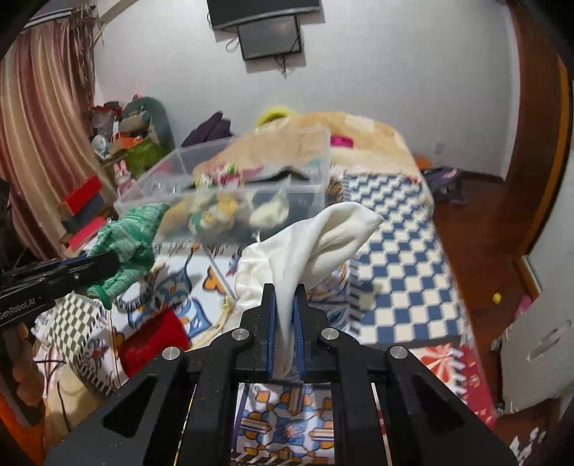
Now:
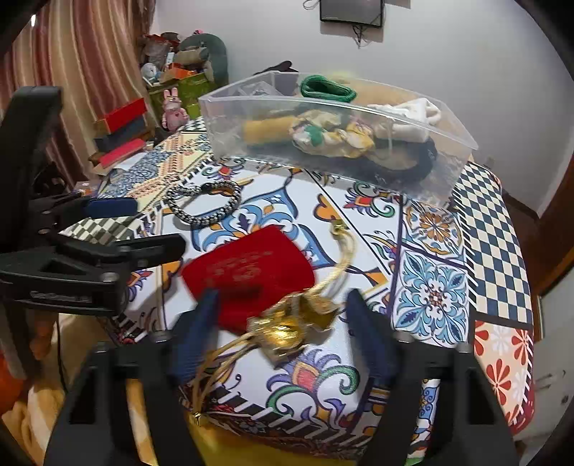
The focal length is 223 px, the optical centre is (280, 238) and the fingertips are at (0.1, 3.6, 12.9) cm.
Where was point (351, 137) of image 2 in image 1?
[220, 216]
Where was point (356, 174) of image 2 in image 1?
[239, 239]
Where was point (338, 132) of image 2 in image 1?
[210, 213]
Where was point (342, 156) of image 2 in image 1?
[220, 231]
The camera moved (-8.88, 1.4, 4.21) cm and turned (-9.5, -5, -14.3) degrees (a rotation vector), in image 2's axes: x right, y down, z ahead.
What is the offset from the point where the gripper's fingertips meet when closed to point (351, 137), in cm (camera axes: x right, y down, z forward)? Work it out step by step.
Same point in image 1: (220, 216)
Lens distortion: too large to triangulate
Depth ≈ 16.1 cm
Right of the camera ≈ 5.8 cm
Down from the camera ≈ -8.1 cm
From the fingertips = (right, down, depth) − fingertips = (5.8, -8.1, 16.1) − (0.1, 3.6, 12.9) = (5.7, -11.7, 3.2) cm
Between the fingers? no
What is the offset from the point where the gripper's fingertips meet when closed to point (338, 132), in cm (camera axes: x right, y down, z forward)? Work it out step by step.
Same point in image 1: (210, 213)
Lens distortion: too large to triangulate
Depth ≈ 16.2 cm
Right of the camera ≈ 4.8 cm
Down from the camera ≈ -8.6 cm
From the fingertips = (right, down, depth) − fingertips = (4.8, -8.6, 16.2) − (0.1, 3.6, 12.9) = (4.7, -12.2, 3.3) cm
Between the fingers? no
